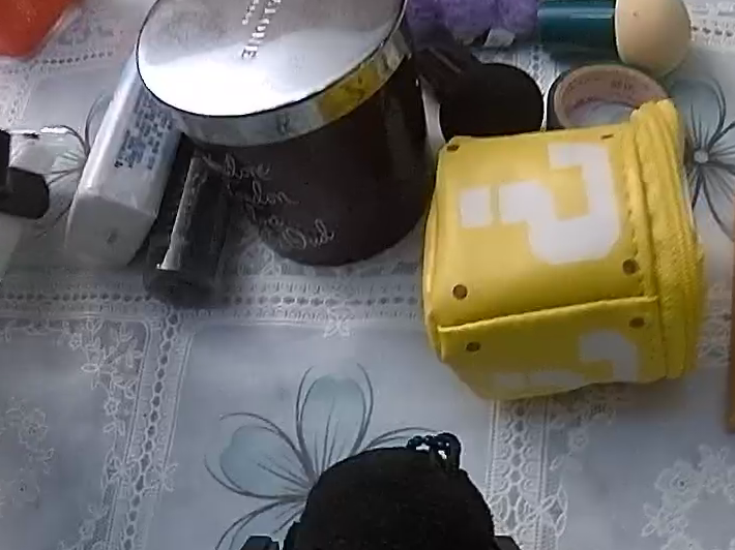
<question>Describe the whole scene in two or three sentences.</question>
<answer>Assorted small items are gathered on a pale patterned cover, including a dark jar with a shiny silver lid and a yellow cube-shaped pouch with white question marks. Around them are a white packet, a black cylinder, a roll of tape and something fuzzy and purple. A dark rounded object shows at the bottom edge of the view.</answer>
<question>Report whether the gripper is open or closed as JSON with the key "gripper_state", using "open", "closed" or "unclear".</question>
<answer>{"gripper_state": "unclear"}</answer>
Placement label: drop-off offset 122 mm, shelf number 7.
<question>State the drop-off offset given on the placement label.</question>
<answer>122 mm</answer>
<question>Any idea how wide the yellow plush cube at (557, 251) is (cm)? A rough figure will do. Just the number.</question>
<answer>7</answer>
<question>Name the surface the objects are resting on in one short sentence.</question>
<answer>They are resting on a pale tablecloth with a floral and lace pattern.</answer>
